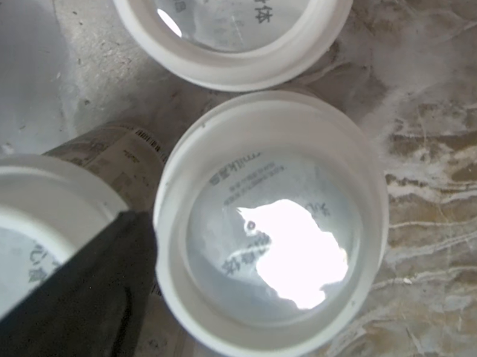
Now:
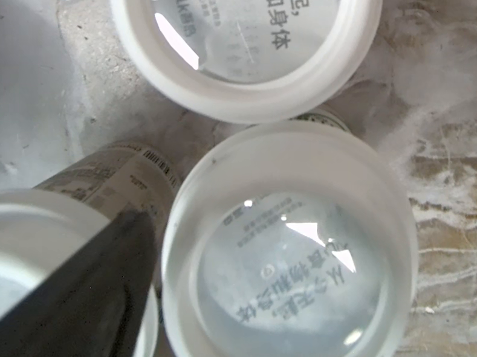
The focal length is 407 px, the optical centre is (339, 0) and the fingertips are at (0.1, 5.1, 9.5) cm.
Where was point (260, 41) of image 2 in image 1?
[245, 16]
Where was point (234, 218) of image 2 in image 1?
[221, 178]
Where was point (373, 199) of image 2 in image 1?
[349, 160]
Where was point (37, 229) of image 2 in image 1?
[39, 188]
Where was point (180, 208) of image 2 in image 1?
[171, 168]
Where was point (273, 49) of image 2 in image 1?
[256, 23]
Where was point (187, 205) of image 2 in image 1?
[178, 164]
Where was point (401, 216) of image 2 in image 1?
[374, 179]
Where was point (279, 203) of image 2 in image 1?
[263, 167]
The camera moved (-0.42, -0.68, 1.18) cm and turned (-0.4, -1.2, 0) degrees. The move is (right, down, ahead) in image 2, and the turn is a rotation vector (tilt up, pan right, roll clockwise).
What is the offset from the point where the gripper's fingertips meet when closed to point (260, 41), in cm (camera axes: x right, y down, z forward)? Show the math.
Same point in image 1: (245, 16)
Lens distortion: small
Corrected for the turn = (245, 16) rotated by (0.4, 1.2, 0) degrees = (254, 13)
Disparity in y = 13 - 41 = -28 px
Pixels from centre = 13 - 0 = 13 px
Depth = (focal length * move down - pixels from centre * move ahead) / disparity = (407 * (-0.68) - 13 * 1.18) / (-28) = (-276.76 - 15.34) / (-28) = -292.1 / (-28) = 10.4 cm
Right of the camera = (x - centre x) * depth / focal length = (260 - 339) * 10.4 / 407 = -2.0 cm
Down from the camera = (y - centre y) * depth / focal length = (41 - 0) * 10.4 / 407 = 1.0 cm
Offset = (right, down, depth) - fingertips = (-2.0, 1.0, 10.4) - (0.1, 5.1, 9.5) = (-2.1, -4.1, 0.9) cm
If I closed now, would that point be between the fingertips? no
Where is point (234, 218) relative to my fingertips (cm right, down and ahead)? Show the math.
Same point in image 1: (221, 178)
Lens distortion: small
Corrected for the turn = (221, 178) rotated by (0.4, 1.2, 0) degrees = (231, 174)
Disparity in y = 174 - 218 = -44 px
Pixels from centre = 174 - 0 = 174 px
Depth = (focal length * move down - pixels from centre * move ahead) / disparity = (407 * (-0.68) - 174 * 1.18) / (-44) = (-276.76 - 205.32) / (-44) = -482.08 / (-44) = 11.0 cm
Right of the camera ~ -2.8 cm
Down from the camera ~ 5.5 cm
Offset = (right, down, depth) - fingertips = (-2.8, 5.5, 11.0) - (0.1, 5.1, 9.5) = (-2.9, 0.4, 1.5) cm
If I closed now, would that point be between the fingertips? maybe
